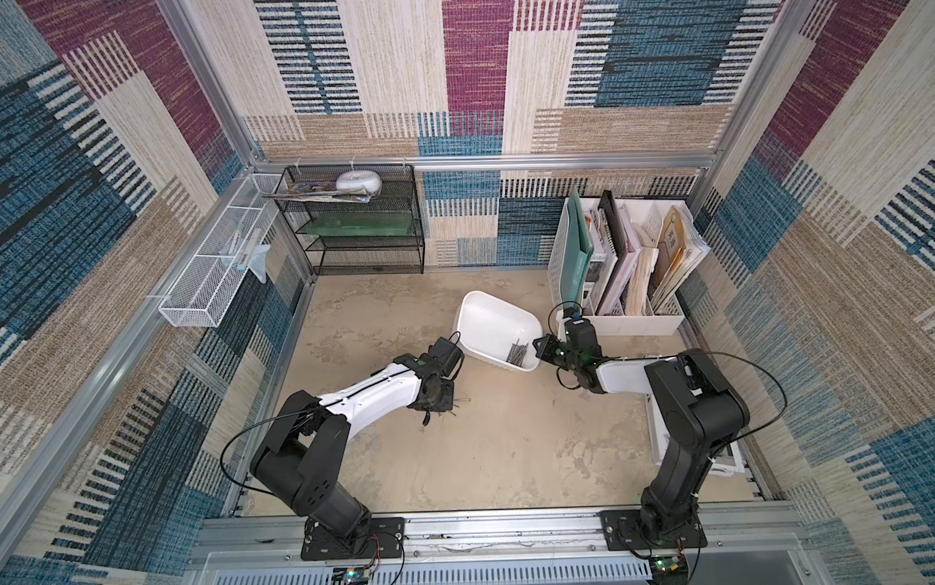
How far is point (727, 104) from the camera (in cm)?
87.0
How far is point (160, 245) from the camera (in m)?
0.679
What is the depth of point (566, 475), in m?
0.827
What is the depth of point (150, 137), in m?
0.657
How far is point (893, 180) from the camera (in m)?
0.573
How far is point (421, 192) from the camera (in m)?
1.047
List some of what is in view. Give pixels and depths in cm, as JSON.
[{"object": "black binder in organizer", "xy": [607, 205], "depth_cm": 94.3}, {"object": "white round device on shelf", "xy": [353, 180], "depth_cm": 91.1}, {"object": "green tray in shelf", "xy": [363, 225], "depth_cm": 96.3}, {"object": "brown envelopes in organizer", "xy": [682, 249], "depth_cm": 90.8}, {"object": "black wire mesh shelf", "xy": [347, 220], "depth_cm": 108.9}, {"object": "white desktop file organizer", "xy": [618, 267], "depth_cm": 86.9}]
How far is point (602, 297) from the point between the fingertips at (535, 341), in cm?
20.8
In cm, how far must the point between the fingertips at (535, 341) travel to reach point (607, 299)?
21.5
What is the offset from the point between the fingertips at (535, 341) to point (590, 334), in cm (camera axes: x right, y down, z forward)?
7.9, -3.9, -21.9
